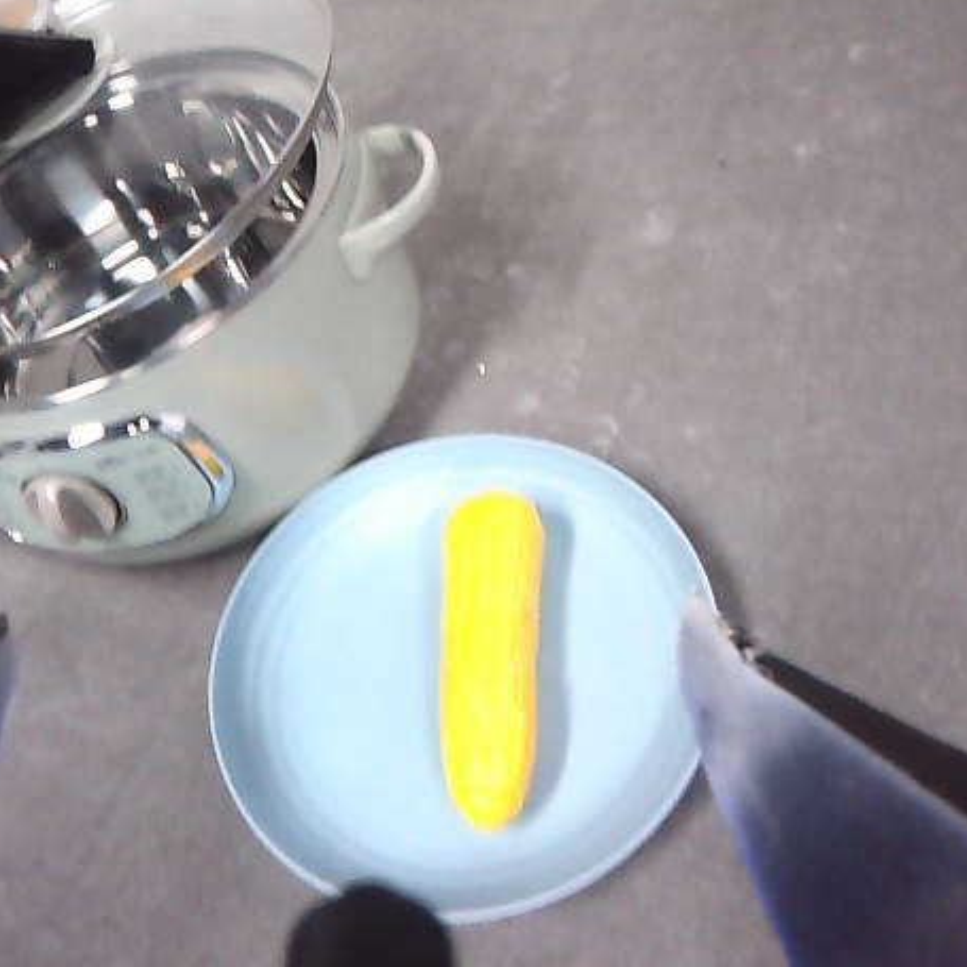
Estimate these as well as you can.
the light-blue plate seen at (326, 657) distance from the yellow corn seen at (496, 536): 9 cm
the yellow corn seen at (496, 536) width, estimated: 3 cm
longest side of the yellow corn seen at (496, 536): 13 cm
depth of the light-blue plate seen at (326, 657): 41 cm
